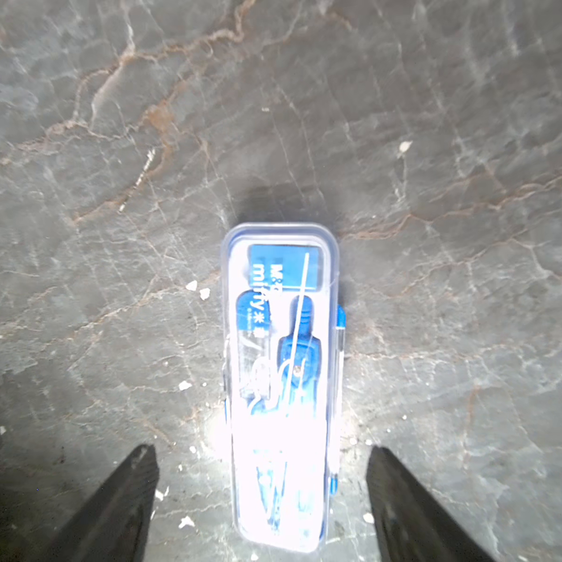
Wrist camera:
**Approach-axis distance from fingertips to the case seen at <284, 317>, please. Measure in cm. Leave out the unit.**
5.3

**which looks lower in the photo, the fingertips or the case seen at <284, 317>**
the fingertips

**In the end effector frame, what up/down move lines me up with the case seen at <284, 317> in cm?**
up 1.4

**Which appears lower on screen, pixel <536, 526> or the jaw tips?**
pixel <536, 526>

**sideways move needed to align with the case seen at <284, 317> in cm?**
right 0.6

